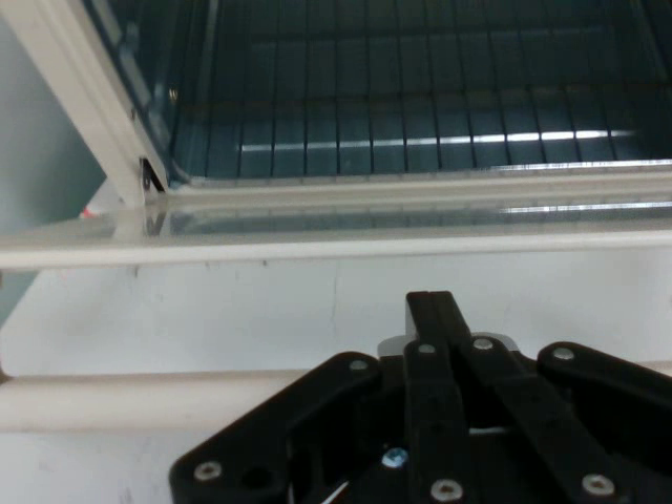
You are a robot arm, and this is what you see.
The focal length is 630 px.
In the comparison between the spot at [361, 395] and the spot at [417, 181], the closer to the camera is the spot at [361, 395].
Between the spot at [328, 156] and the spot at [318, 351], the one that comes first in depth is the spot at [318, 351].
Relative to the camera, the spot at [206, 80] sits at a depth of 534 mm.
